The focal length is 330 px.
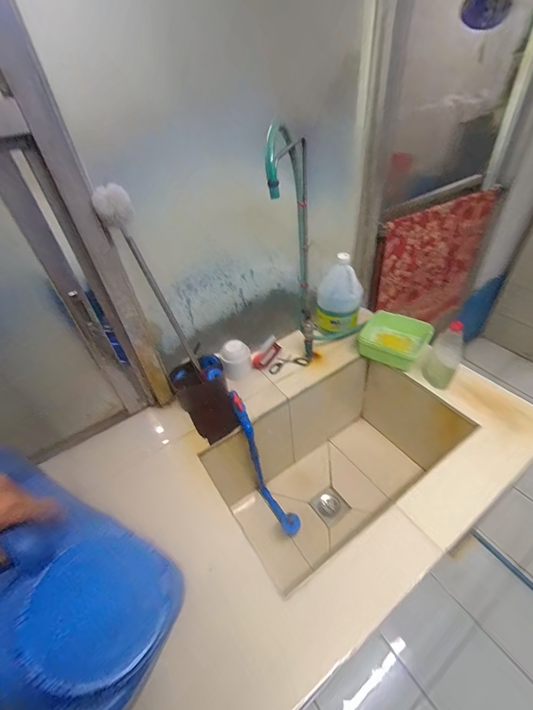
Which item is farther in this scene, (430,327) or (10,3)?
(430,327)

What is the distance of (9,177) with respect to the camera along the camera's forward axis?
619mm

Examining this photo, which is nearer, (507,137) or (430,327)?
(430,327)

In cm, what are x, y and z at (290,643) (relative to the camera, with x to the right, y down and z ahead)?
(4.3, 52.0, 59.2)

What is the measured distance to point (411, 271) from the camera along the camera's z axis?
1.409 metres

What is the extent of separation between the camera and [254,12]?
103.9 centimetres

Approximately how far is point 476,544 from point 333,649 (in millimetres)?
1063

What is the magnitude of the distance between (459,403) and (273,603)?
71.3 centimetres

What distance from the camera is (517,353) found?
6.902ft

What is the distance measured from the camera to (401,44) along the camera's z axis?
86.0 cm

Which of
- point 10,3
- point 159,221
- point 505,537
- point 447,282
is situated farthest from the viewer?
point 447,282

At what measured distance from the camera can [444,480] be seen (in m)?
0.783

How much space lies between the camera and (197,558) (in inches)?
28.39

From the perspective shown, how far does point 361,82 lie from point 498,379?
2.039 meters

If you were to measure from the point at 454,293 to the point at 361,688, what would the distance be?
1770 mm

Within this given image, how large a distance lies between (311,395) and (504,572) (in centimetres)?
105.8

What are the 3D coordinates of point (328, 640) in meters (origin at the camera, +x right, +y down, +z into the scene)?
(0.112, 0.512, 0.589)

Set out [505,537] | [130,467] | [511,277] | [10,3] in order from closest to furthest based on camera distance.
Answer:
[10,3] < [130,467] < [505,537] < [511,277]

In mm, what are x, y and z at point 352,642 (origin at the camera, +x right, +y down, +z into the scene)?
(152, 508, 581)

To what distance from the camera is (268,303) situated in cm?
107.3

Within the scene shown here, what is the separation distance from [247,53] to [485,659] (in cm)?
220.5

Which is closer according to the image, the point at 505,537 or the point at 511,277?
the point at 505,537

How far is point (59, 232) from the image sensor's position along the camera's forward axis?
2.127 feet
